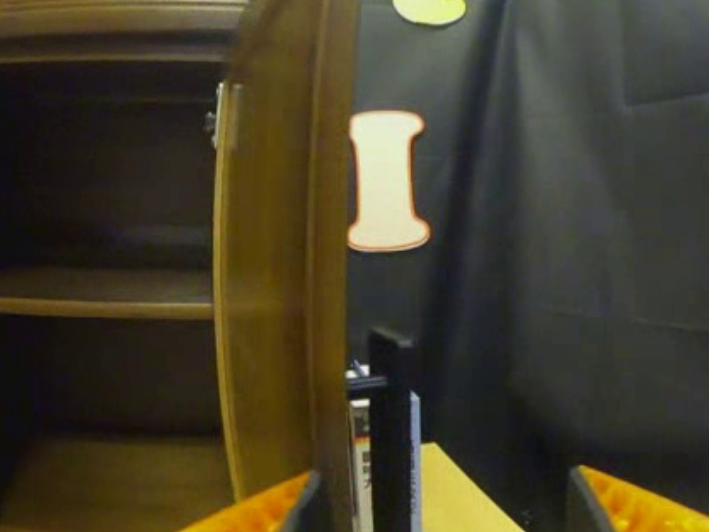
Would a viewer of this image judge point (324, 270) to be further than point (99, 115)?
No

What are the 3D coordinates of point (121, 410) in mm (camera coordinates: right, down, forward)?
(-374, 257, 789)

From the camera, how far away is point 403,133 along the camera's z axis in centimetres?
118.4

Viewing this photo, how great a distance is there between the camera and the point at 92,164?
0.685m

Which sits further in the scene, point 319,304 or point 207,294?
point 207,294

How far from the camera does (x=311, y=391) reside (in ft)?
0.544

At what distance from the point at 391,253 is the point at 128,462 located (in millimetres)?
750

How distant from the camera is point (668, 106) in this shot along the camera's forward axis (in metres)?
0.702

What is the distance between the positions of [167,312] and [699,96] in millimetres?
756

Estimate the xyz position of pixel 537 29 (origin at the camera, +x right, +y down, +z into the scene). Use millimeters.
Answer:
(379, -577, 1028)

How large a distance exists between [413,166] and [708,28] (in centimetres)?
70.7

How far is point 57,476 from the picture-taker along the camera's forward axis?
612 mm

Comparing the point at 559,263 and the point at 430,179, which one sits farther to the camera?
the point at 430,179

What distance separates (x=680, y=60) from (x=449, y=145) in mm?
591

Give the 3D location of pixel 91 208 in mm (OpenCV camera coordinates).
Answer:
(-367, -82, 694)

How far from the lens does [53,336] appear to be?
2.512ft

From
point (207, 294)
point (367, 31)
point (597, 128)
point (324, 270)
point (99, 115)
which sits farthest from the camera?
point (367, 31)

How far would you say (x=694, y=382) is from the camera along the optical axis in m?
0.626

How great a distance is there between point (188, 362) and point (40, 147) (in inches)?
16.30

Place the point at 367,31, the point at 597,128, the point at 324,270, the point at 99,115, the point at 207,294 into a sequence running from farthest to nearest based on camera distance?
the point at 367,31 > the point at 597,128 > the point at 99,115 > the point at 207,294 > the point at 324,270

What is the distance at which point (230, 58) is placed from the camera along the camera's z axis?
37.4 cm

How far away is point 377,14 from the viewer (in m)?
1.155

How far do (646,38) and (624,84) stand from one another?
0.102 meters
